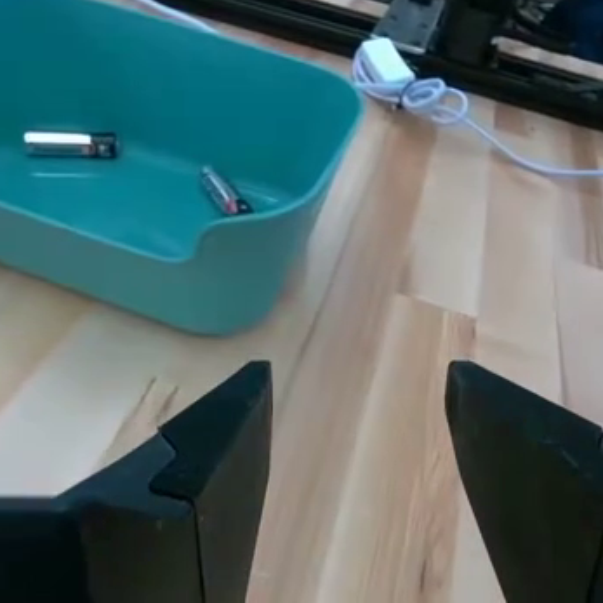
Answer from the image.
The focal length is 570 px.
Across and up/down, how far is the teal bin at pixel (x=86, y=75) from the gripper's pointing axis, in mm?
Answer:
left: 132 mm and up: 64 mm
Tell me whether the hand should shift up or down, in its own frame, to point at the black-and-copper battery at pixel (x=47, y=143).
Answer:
up
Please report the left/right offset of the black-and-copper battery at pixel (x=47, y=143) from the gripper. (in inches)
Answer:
left: 6.1 in
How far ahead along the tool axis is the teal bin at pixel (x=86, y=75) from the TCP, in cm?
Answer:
around 23.4 cm
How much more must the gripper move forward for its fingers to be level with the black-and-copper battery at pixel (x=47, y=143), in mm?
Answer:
around 228 mm
